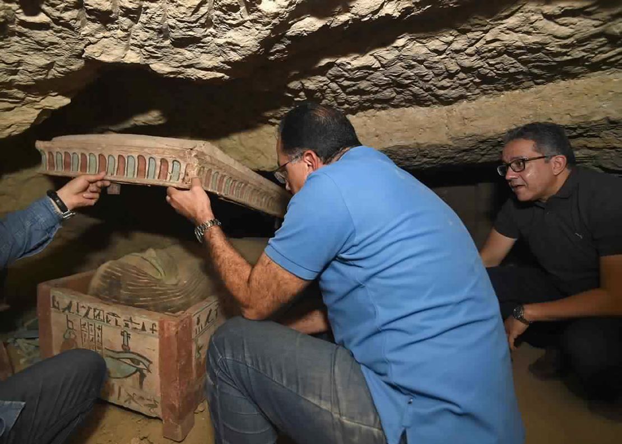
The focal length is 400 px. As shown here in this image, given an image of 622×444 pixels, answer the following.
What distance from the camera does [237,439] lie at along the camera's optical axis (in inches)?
50.5

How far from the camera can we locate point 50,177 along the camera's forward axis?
2447 millimetres

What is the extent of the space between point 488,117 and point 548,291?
0.98 metres

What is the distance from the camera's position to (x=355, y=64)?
1705 millimetres

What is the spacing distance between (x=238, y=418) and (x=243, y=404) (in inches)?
1.9

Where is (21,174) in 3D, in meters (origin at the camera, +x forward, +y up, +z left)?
(2.32, 0.27, 1.67)

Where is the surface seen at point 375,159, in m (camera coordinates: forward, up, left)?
(1.20, 0.19, -0.19)

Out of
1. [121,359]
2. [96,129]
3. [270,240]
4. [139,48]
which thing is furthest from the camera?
[96,129]

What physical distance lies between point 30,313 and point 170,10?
87.8 inches

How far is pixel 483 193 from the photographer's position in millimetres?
3352

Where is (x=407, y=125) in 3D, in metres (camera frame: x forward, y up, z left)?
(2.17, 0.52, -0.52)

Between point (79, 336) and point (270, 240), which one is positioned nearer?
point (270, 240)

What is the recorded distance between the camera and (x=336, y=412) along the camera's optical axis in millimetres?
1087

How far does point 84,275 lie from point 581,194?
2.44 metres

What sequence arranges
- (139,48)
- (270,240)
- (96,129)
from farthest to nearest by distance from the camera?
1. (96,129)
2. (139,48)
3. (270,240)

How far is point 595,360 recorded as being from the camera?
5.66 ft

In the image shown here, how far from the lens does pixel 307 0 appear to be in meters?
1.25

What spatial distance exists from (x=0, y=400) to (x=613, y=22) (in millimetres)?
2338

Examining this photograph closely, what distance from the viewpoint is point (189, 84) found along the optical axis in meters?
2.01

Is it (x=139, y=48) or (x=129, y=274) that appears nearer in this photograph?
(x=139, y=48)

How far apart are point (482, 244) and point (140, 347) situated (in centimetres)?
274

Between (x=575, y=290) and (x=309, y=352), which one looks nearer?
(x=309, y=352)

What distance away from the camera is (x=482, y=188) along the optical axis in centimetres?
335
